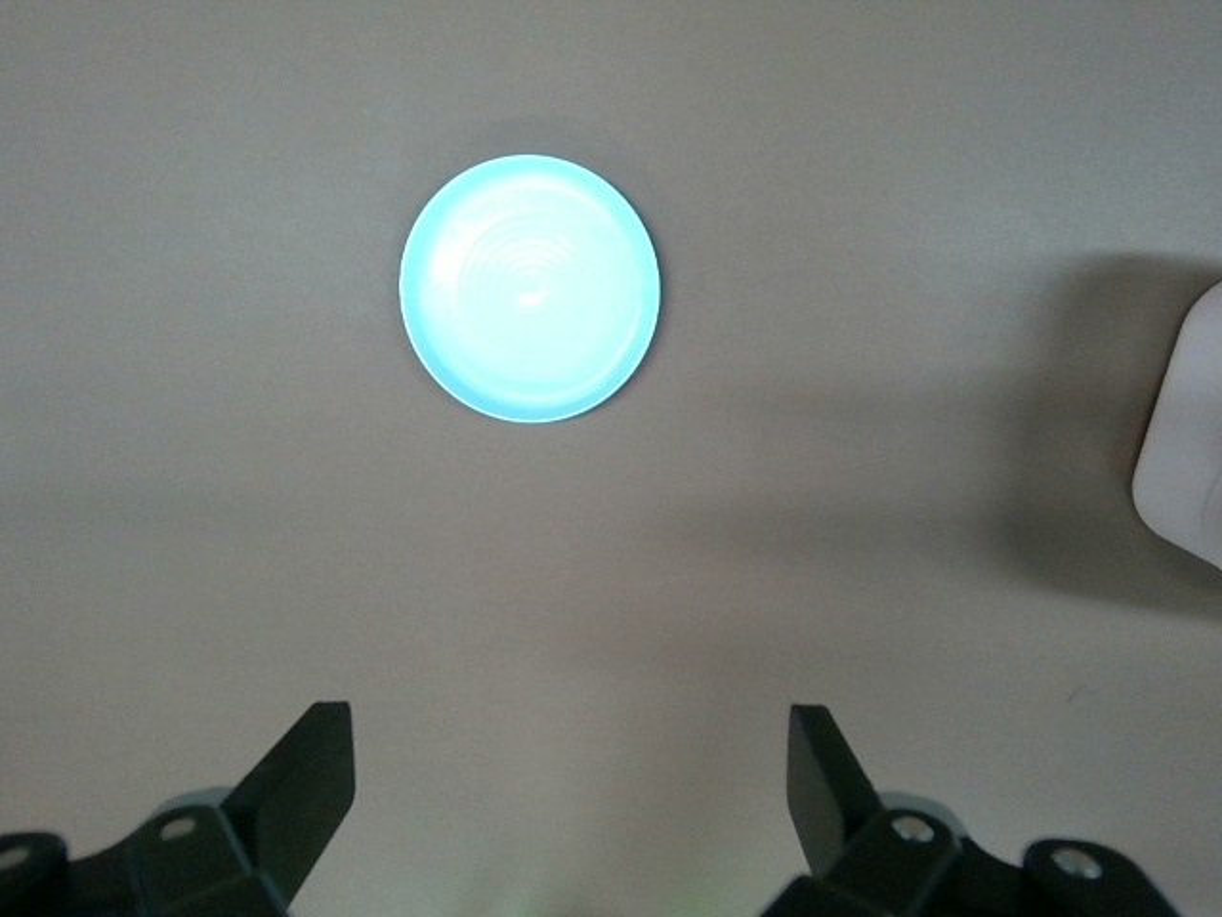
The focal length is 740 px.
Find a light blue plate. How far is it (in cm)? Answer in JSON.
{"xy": [527, 281], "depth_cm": 53.9}
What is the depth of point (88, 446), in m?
0.590
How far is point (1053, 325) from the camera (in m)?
0.533
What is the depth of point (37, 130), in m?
0.542
